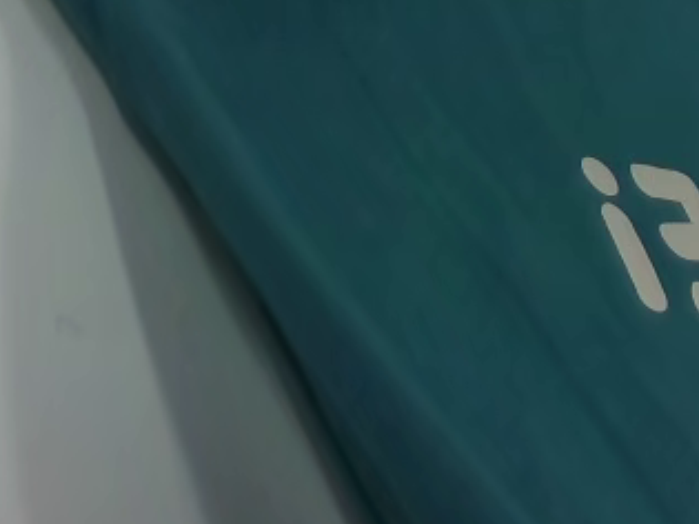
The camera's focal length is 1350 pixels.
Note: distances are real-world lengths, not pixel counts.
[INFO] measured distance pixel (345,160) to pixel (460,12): 91 millimetres.
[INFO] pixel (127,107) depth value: 286 millimetres.
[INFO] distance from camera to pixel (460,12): 381 millimetres.
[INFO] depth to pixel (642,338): 334 millimetres.
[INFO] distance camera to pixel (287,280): 275 millimetres.
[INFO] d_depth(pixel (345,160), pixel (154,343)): 57 millimetres.
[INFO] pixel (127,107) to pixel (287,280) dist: 51 millimetres.
